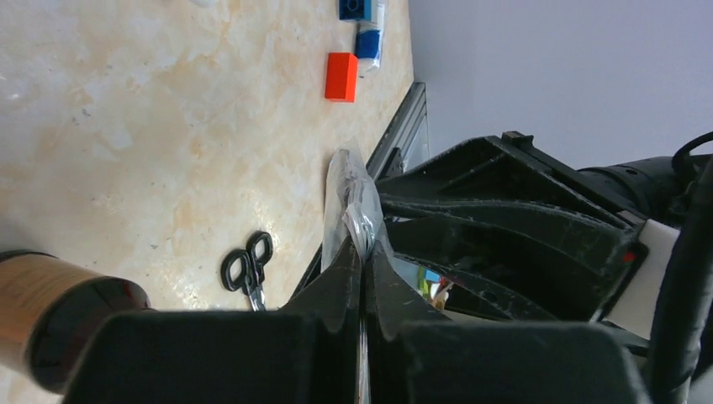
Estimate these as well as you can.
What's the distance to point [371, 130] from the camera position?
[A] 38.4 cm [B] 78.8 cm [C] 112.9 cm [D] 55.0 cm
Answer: [D]
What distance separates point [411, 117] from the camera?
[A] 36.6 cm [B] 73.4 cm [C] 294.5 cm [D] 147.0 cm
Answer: [B]
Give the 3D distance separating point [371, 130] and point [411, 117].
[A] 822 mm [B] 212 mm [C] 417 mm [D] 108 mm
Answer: [B]
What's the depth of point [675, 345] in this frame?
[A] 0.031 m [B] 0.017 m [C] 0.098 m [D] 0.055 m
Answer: [C]
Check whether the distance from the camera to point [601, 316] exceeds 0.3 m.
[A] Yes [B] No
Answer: [B]
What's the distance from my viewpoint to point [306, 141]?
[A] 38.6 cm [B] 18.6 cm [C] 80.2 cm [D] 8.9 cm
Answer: [A]
